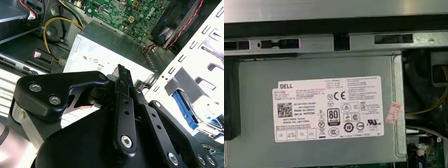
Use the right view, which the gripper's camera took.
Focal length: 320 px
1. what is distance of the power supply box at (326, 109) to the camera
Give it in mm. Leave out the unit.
222
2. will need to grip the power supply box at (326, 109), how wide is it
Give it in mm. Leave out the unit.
75
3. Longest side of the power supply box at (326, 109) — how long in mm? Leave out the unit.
113
